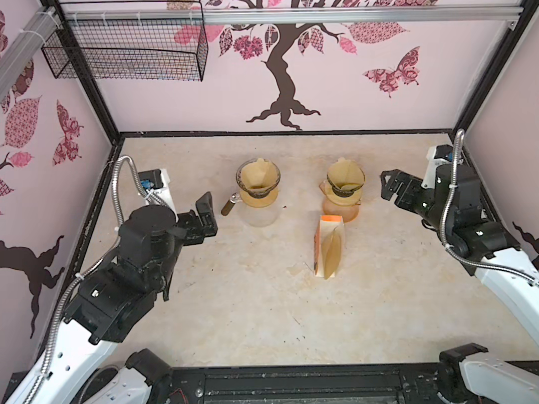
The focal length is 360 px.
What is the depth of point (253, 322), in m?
0.84
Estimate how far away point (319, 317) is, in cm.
85.6
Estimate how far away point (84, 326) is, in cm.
43.9
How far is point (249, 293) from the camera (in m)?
0.89
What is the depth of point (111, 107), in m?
1.18
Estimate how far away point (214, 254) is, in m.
0.95
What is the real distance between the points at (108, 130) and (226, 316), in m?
0.73
